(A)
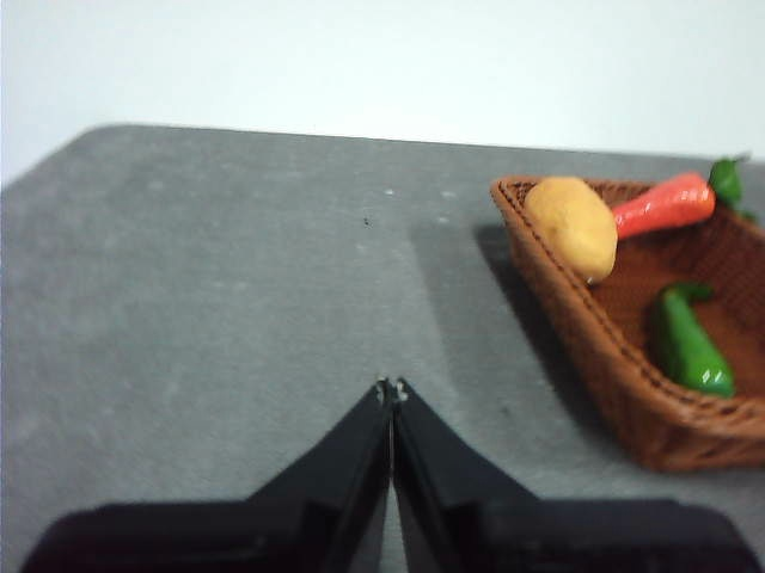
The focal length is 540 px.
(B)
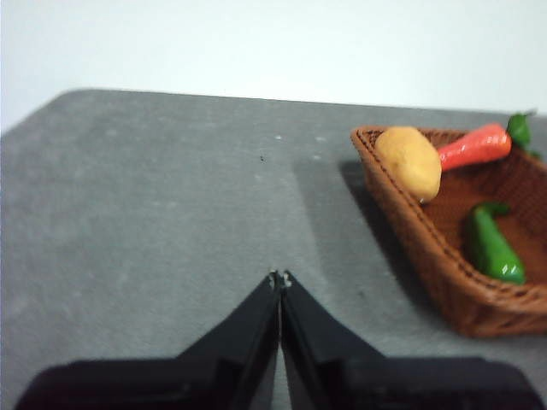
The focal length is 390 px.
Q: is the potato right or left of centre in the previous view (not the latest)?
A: right
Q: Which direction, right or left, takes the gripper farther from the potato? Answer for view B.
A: left
